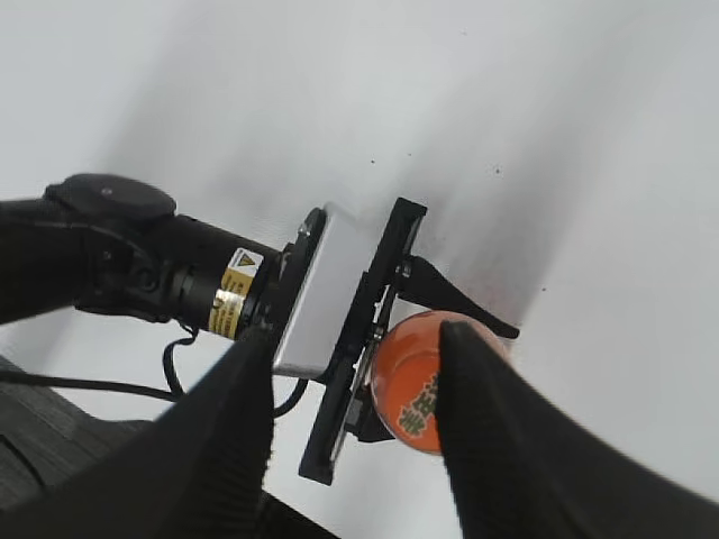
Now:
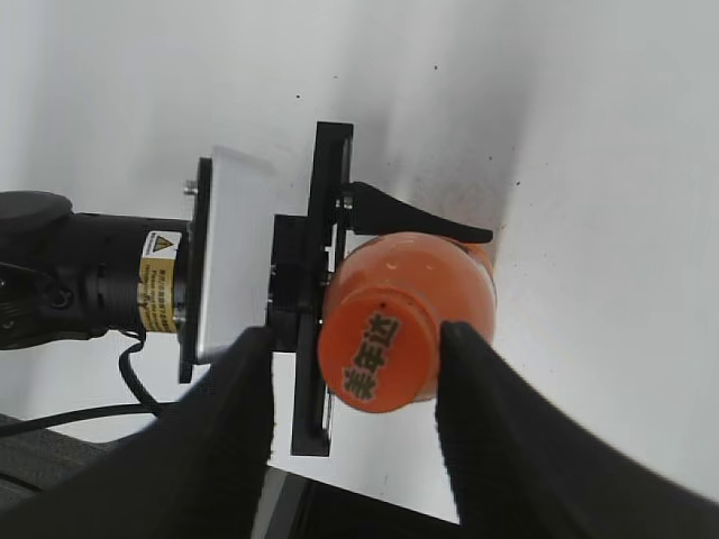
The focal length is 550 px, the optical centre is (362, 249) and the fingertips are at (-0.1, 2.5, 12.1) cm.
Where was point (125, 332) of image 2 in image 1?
[183, 325]
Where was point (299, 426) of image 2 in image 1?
[311, 451]
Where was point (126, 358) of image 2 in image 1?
[171, 348]
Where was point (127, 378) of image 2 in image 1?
[167, 367]
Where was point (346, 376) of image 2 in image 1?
[403, 414]
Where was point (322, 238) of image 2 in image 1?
[376, 295]
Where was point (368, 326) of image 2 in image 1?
[430, 380]
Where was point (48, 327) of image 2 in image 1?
[125, 303]
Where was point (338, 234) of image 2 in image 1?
[388, 294]
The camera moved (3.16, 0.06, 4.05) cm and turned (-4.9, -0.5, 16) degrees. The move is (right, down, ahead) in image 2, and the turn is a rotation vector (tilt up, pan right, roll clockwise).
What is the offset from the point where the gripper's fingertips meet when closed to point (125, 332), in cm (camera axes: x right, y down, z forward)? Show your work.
Match in image 1: (183, 325)
Lens distortion: small
Without the rotation = (183, 325) rotated by (4.9, 0.5, -16) degrees = (211, 323)
Disparity in x = 211 - 125 = 86 px
Pixels from centre = 211 - 362 = -151 px
Depth = (focal length · move right - pixels from centre · move ahead) / disparity = (550 · 3.16 - (-151) · 4.05) / 86 = (1738 - (-611.55)) / 86 = 2349.55 / 86 = 27.3 cm
Right of the camera = (x - centre x) · depth / focal length = (125 - 362) · 27.3 / 550 = -11.8 cm
Down from the camera = (y - centre y) · depth / focal length = (332 - 249) · 27.3 / 550 = 4.1 cm
From the fingertips = (right, down, depth) - fingertips = (-11.8, 4.1, 27.3) - (-0.1, 2.5, 12.1) = (-11.7, 1.6, 15.2) cm
If I closed now, would that point be between the fingertips? no
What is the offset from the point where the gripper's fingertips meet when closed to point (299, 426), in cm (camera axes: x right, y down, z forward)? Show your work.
Match in image 1: (311, 451)
Lens distortion: small
Without the rotation = (311, 451) rotated by (4.9, 0.5, -16) degrees = (367, 405)
Disparity in x = 367 - 299 = 68 px
Pixels from centre = 367 - 362 = 5 px
Depth = (focal length · move right - pixels from centre · move ahead) / disparity = (550 · 3.16 - 5 · 4.05) / 68 = (1738 - 20.25) / 68 = 1717.75 / 68 = 25.3 cm
Right of the camera = (x - centre x) · depth / focal length = (299 - 362) · 25.3 / 550 = -2.9 cm
Down from the camera = (y - centre y) · depth / focal length = (426 - 249) · 25.3 / 550 = 8.1 cm
From the fingertips = (right, down, depth) - fingertips = (-2.9, 8.1, 25.3) - (-0.1, 2.5, 12.1) = (-2.8, 5.6, 13.2) cm
If I closed now, would that point be between the fingertips? no
